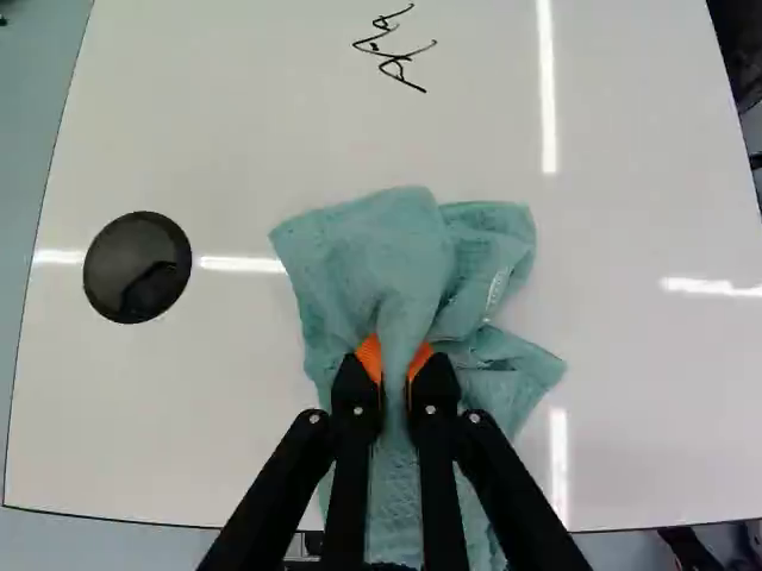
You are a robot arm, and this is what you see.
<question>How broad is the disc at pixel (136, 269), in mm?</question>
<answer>90 mm</answer>
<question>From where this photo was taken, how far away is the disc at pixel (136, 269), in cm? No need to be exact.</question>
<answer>22 cm</answer>
